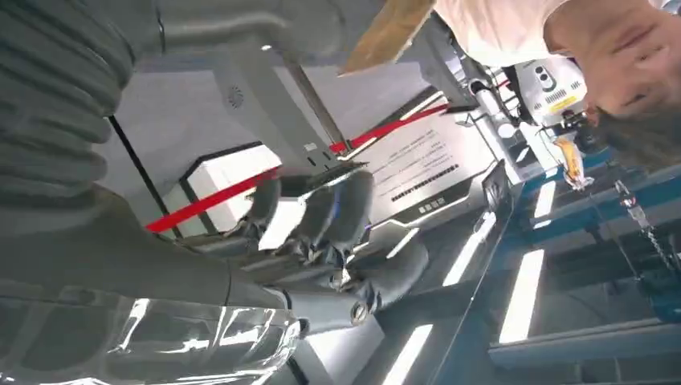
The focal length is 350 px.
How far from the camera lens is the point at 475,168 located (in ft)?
23.48

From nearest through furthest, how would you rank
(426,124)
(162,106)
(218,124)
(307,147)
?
(307,147), (162,106), (218,124), (426,124)

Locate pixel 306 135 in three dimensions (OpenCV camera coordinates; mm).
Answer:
(-146, -253, 1478)

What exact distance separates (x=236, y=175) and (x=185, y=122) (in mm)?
1132

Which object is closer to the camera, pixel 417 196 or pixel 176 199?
pixel 176 199

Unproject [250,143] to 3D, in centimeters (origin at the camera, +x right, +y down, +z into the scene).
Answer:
(-103.3, -59.6, 396.1)

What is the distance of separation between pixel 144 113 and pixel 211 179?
1.40 meters

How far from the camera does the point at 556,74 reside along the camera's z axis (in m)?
1.65

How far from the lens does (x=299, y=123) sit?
149.0 cm

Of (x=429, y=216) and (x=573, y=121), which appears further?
(x=429, y=216)

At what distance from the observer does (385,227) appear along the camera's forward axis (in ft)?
26.06

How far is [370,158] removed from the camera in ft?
25.31

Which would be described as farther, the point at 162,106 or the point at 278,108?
the point at 162,106

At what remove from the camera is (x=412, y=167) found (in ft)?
24.63

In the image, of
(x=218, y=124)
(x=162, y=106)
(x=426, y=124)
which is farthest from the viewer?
(x=426, y=124)

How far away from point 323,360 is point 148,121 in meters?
2.72

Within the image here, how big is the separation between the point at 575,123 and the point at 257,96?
1.58 m

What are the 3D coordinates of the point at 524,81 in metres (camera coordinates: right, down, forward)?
(0.925, -0.574, 1.733)

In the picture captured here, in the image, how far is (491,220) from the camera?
15.930 ft

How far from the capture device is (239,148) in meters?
3.85

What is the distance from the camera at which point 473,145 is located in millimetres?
7082

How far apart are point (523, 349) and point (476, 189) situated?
17.226ft

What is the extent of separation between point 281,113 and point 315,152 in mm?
216
